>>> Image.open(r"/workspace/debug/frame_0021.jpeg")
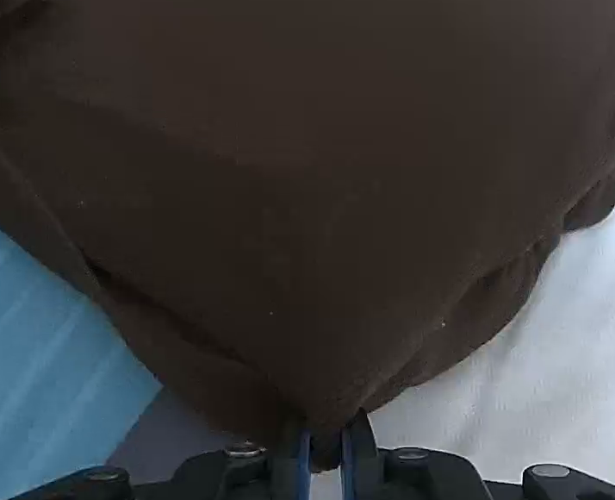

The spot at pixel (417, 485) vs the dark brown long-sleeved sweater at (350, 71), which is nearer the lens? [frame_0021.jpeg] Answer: The spot at pixel (417, 485)
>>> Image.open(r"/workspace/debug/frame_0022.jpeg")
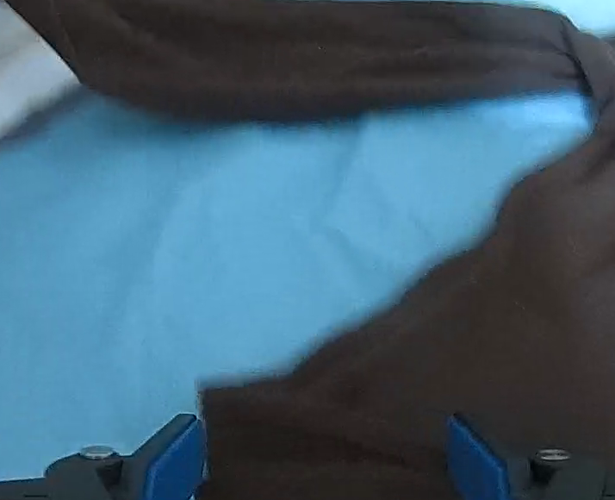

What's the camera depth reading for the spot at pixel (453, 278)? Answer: ~216 mm
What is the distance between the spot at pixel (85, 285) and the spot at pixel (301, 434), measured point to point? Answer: ~108 mm
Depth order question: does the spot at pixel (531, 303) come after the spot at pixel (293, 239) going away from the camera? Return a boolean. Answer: False
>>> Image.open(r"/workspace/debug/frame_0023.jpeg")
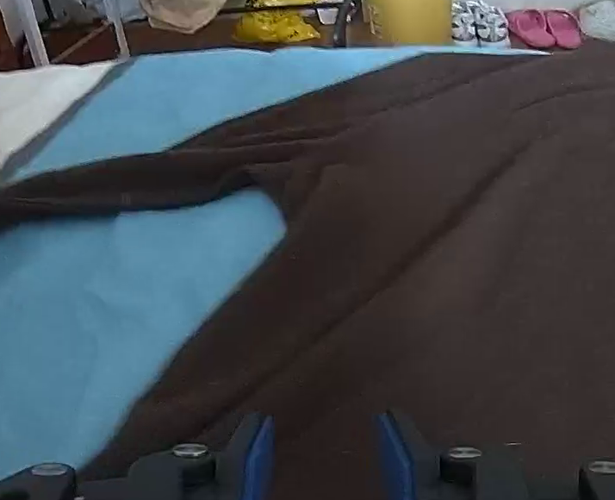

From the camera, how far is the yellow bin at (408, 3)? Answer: ~1428 mm
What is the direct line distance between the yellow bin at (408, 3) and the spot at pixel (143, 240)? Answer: ~1236 mm
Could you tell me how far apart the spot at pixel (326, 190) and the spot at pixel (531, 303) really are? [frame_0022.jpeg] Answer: ~97 mm
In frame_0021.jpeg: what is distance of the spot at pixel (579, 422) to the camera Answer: ~176 mm
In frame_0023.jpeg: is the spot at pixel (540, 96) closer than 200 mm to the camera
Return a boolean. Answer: False
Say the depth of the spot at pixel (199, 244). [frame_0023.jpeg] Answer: ~370 mm
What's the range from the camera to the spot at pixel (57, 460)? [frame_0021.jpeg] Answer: ~181 mm
